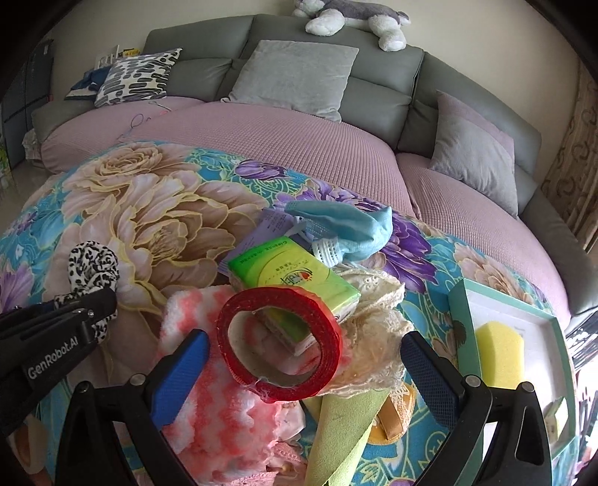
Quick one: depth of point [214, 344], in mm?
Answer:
102
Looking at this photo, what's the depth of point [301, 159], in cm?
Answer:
36.5
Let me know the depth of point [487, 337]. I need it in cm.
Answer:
15.5
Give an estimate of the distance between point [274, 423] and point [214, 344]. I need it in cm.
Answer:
4.9
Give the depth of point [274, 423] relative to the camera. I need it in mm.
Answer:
92
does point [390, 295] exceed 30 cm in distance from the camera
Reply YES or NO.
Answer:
NO
